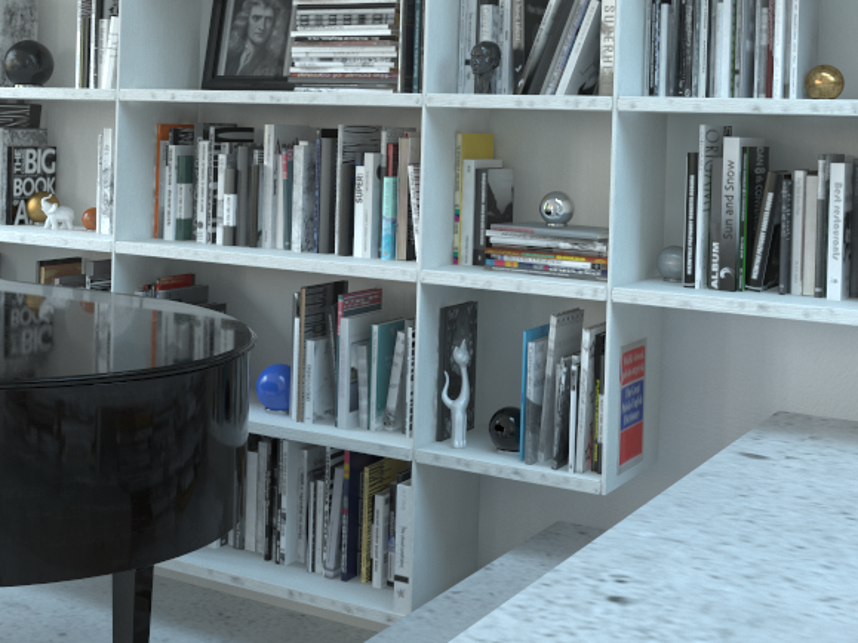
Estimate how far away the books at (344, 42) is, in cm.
305.1
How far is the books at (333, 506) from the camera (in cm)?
304.5
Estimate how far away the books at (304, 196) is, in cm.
309.5
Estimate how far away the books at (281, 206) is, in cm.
315.2
